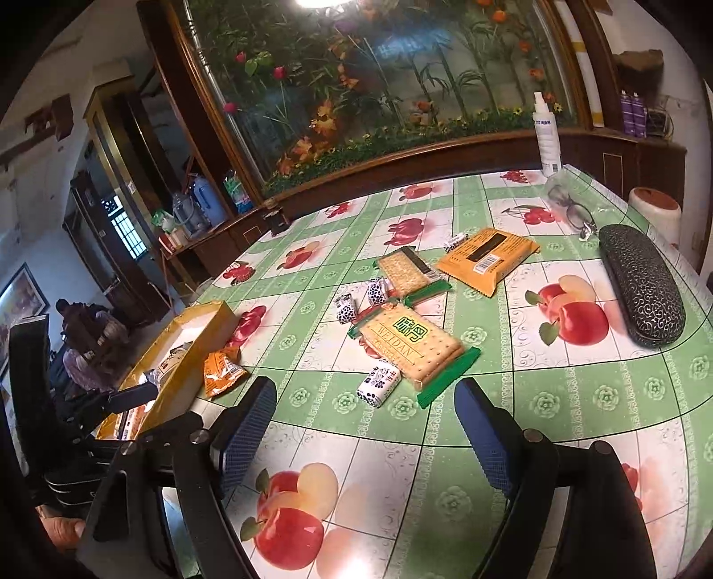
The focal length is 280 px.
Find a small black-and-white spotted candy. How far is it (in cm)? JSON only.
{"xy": [379, 385], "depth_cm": 20.0}
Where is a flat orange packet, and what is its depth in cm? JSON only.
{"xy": [488, 256], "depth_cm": 26.2}
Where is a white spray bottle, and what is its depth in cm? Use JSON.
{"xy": [546, 132], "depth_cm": 34.2}
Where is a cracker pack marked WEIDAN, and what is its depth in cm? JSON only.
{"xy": [411, 345], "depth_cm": 21.1}
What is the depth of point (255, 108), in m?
1.120
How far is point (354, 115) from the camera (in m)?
1.073
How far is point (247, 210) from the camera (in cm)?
149.2
